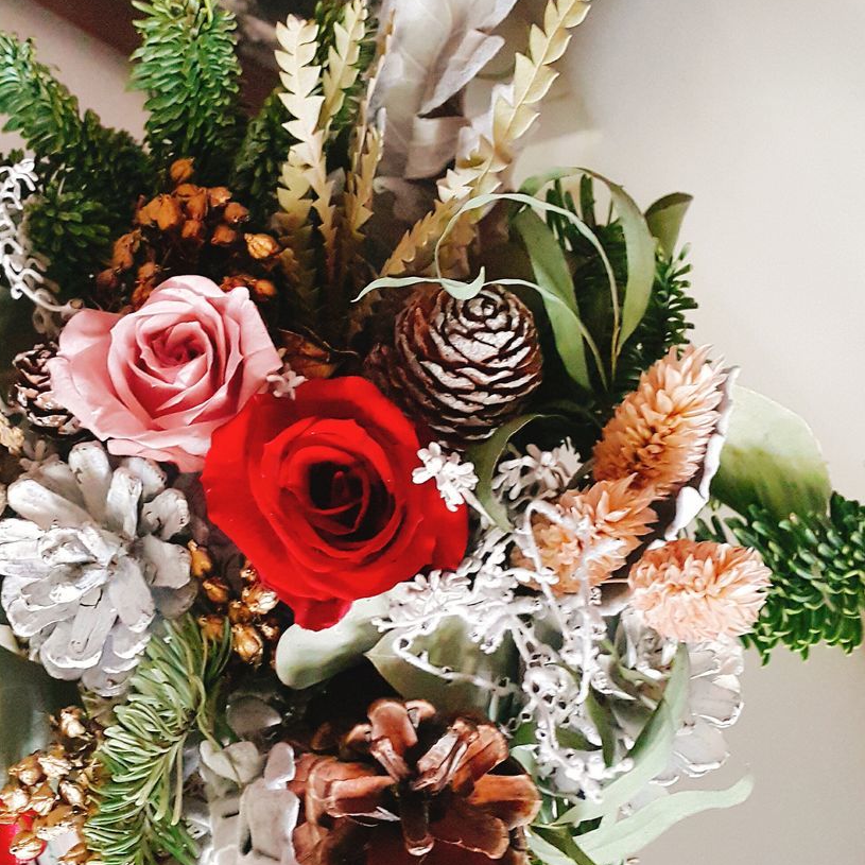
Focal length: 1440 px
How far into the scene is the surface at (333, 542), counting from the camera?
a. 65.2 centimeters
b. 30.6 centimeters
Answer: b.
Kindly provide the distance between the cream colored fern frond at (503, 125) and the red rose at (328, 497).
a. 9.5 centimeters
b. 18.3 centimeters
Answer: a.
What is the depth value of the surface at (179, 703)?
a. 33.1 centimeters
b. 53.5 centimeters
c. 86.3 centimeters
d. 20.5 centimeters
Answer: a.
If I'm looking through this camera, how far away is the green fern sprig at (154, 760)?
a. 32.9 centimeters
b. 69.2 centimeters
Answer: a.
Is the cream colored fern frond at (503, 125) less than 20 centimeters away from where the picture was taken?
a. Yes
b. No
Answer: b.
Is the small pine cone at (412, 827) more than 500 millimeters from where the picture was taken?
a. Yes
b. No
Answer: b.
